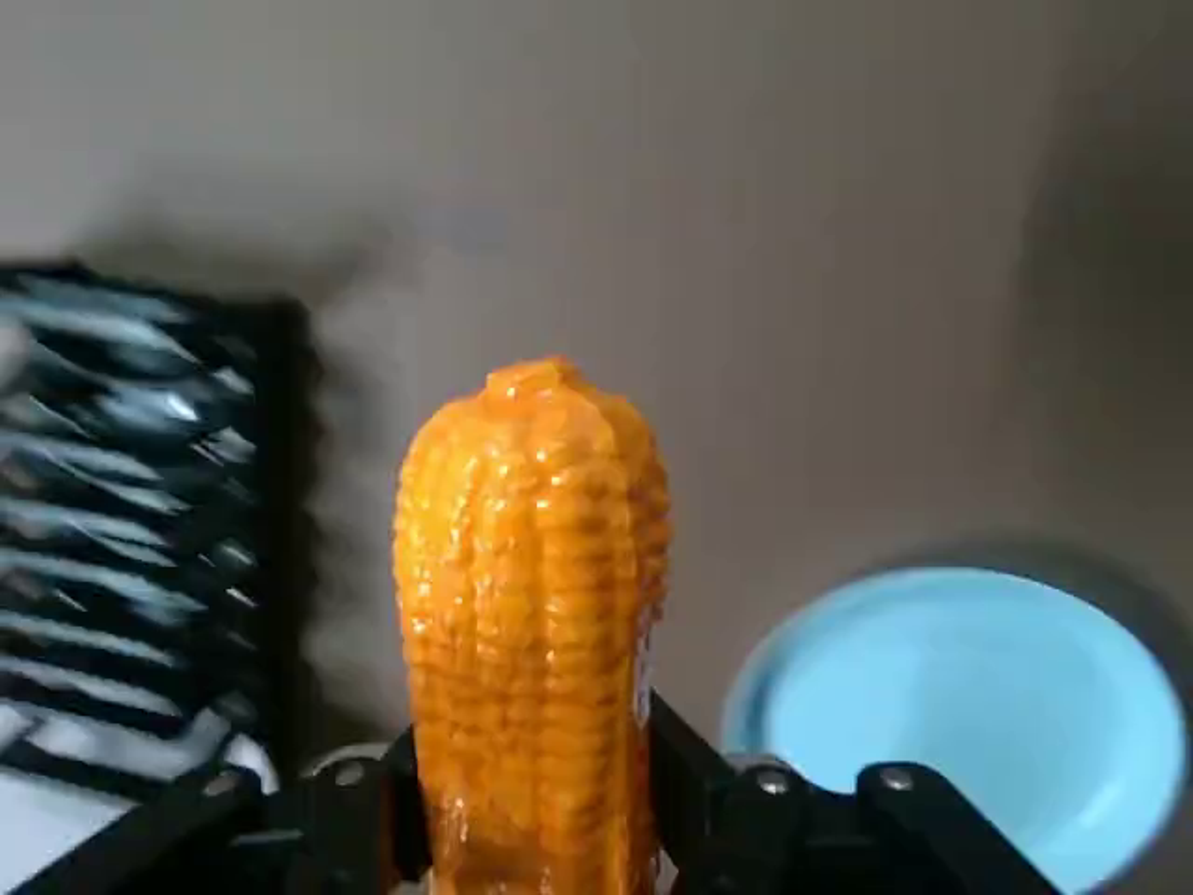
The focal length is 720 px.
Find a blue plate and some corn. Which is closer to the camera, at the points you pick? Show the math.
Blue plate: at (979, 675), depth ≈ 31.3 cm
Corn: at (532, 536), depth ≈ 9.9 cm
Comparison: 9.9 < 31.3
Answer: corn
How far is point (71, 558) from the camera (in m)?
0.334
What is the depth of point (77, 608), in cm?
33.8
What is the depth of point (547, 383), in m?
0.112
